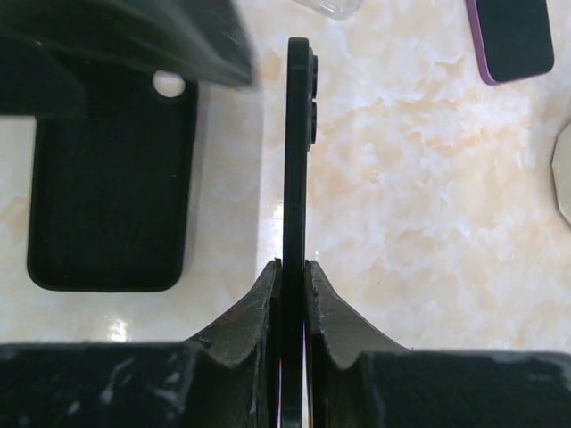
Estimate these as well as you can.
- Who's farther from the camera here, the dark phone at pixel x=297, y=152 or the black phone case at pixel x=110, y=187?
1. the black phone case 2. the dark phone
- 1.
- How far away from the viewer does the point at x=389, y=186 sit?
1. 21.5 inches 2. 5.1 inches 3. 10.5 inches
- 3.
- In terms of distance to the camera, which is greater: the point at x=294, y=406 or the point at x=233, y=286?
1. the point at x=294, y=406 2. the point at x=233, y=286
- 2.
- What's nearer the camera in this picture, the point at x=308, y=308 or the point at x=483, y=409?
1. the point at x=483, y=409 2. the point at x=308, y=308
- 1.
- What distance separates the point at x=545, y=365 from the camera?
1. 0.6 inches 2. 1.3 inches 3. 2.8 inches 4. 6.0 inches
- 2.
- Please report the distance between the lens and the point at x=411, y=341.
1. 25.0 inches 2. 16.4 inches 3. 10.8 inches 4. 7.1 inches
- 3.
- how far the point at x=545, y=365 from the dark phone at pixel x=297, y=152
1. 5.8 inches 2. 2.4 inches 3. 1.6 inches 4. 3.7 inches
- 4.
- Please compute the straight-line distance between the point at x=411, y=341 and the black phone case at pixel x=110, y=187.
1. 19.2 inches 2. 4.0 inches 3. 8.8 inches
- 3.
